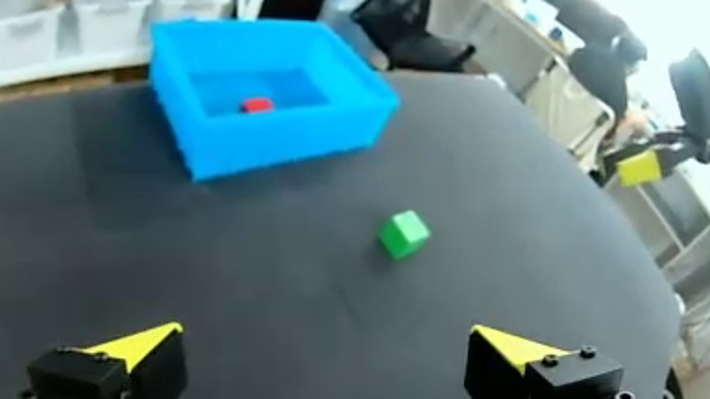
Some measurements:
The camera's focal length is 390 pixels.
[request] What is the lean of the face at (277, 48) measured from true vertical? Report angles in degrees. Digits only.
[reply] 4
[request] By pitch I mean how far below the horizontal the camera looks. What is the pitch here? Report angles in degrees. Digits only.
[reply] 42
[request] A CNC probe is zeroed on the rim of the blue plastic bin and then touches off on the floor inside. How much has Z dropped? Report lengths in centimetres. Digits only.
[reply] 6.7
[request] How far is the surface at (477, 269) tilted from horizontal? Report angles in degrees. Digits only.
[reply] 0
